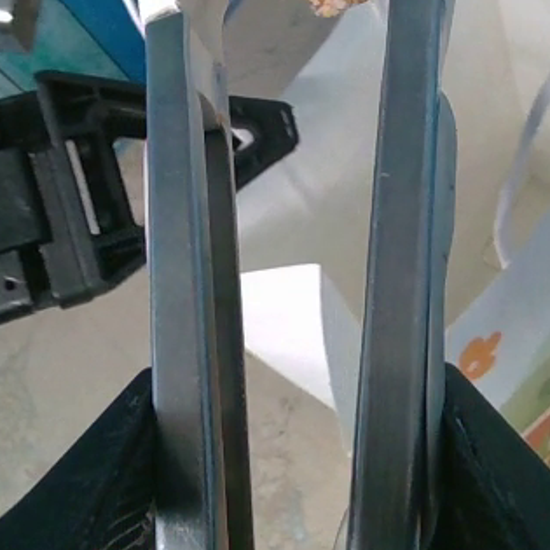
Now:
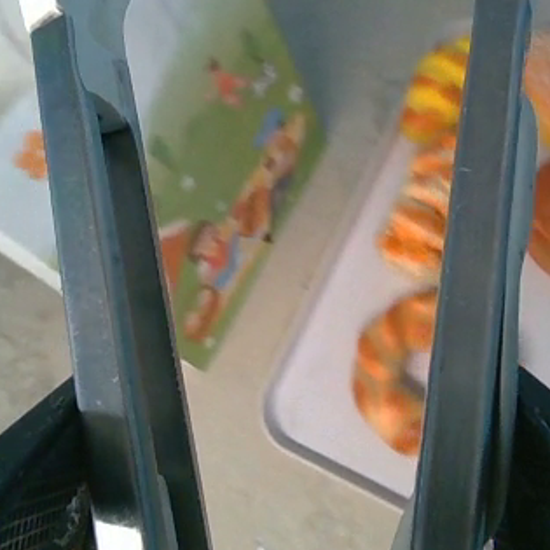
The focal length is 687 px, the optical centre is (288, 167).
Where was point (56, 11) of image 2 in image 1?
moved
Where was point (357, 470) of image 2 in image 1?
out of view
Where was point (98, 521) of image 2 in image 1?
on the gripper
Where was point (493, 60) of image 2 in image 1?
moved
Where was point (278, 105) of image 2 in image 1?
out of view
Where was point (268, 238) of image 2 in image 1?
out of view
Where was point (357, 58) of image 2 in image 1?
out of view
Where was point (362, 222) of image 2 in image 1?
out of view
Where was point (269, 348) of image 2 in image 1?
out of view
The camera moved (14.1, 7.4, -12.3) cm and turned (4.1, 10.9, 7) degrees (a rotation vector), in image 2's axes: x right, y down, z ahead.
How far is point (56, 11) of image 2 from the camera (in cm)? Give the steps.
Same point in image 1: it moved, so can't triangulate
Estimated depth ≈ 9.9 cm
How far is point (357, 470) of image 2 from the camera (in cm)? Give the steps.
Same point in image 1: out of view, so can't triangulate
Estimated depth ≈ 43.8 cm
